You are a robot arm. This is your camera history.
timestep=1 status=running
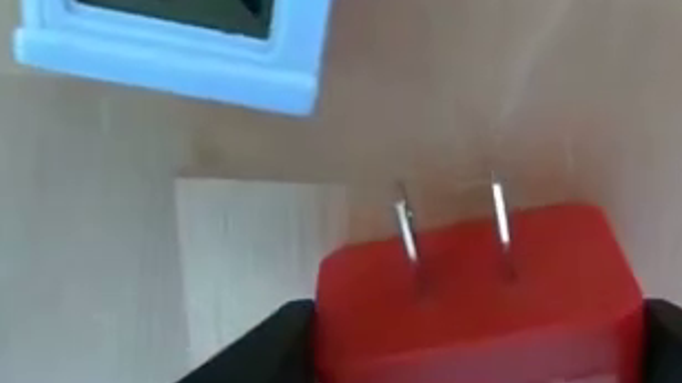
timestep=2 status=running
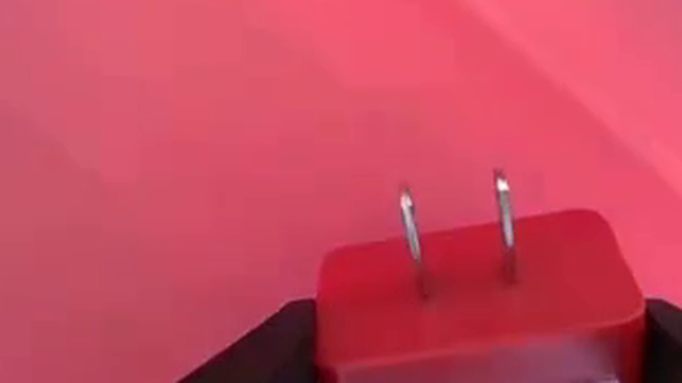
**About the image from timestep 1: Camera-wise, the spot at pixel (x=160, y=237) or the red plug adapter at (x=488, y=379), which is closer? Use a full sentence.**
Depth-wise, of the spot at pixel (x=160, y=237) and the red plug adapter at (x=488, y=379), the nearer is the red plug adapter at (x=488, y=379).

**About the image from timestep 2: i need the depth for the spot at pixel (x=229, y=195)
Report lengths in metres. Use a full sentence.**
Along the camera's viewing axis, the spot at pixel (x=229, y=195) is 0.151m out.

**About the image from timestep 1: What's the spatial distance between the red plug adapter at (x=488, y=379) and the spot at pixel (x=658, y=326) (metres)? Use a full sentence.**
The distance separating the red plug adapter at (x=488, y=379) and the spot at pixel (x=658, y=326) is roughly 0.024m.

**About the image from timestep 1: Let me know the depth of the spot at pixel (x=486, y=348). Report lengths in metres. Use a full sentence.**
Relative to the camera, the spot at pixel (x=486, y=348) sits at a depth of 0.093m.

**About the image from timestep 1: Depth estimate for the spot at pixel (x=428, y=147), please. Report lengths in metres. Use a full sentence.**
From the lens, the spot at pixel (x=428, y=147) is about 0.108m away.

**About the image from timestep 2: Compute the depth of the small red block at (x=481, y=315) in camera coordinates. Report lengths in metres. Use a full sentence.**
Measured from the camera, the small red block at (x=481, y=315) is 0.094m away.

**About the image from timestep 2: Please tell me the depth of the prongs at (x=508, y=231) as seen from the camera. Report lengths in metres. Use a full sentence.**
The range from the camera to the prongs at (x=508, y=231) is 0.103m.

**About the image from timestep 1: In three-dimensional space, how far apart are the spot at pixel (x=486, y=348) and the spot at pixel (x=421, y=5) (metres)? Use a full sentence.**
From the spot at pixel (x=486, y=348) to the spot at pixel (x=421, y=5) it is 0.046m.

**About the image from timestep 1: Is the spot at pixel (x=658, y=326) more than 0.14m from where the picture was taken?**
No

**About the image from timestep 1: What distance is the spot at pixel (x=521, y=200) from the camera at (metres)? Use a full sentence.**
Measured from the camera, the spot at pixel (x=521, y=200) is 0.112m away.

